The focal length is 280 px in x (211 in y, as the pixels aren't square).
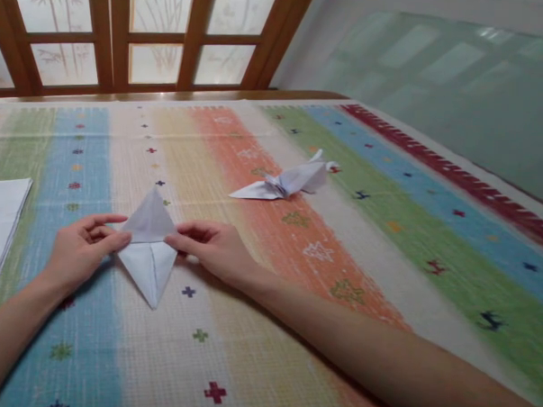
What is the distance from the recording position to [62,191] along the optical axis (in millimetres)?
363

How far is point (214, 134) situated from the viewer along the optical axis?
2.047 feet

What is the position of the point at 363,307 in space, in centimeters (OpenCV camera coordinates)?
(9.7, 16.6, 43.1)

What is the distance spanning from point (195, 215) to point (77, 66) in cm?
205.4

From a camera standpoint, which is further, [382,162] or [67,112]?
[382,162]

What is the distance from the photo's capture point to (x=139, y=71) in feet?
5.814

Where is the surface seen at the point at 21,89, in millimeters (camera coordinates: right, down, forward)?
(-1668, -1099, 1443)

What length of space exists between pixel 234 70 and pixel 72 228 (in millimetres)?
2327

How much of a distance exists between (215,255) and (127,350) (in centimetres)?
15.9

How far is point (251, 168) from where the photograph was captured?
1.871 feet

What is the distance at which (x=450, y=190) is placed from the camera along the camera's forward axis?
2.348 ft

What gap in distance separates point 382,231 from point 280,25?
208.5cm

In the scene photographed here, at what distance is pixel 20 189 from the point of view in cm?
32.2

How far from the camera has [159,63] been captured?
5.919 feet

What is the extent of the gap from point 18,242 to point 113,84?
6.994ft

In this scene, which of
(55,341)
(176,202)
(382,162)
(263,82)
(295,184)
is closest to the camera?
(55,341)

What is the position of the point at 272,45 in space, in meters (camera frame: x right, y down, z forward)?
(0.012, -1.426, 2.047)

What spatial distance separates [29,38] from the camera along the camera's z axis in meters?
1.210

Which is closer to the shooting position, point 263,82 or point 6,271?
point 6,271

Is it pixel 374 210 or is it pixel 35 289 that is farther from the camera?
pixel 374 210

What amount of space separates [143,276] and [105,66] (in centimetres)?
212.7

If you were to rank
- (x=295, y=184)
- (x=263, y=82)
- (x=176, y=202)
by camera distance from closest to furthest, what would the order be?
(x=176, y=202), (x=295, y=184), (x=263, y=82)

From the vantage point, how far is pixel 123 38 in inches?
61.09
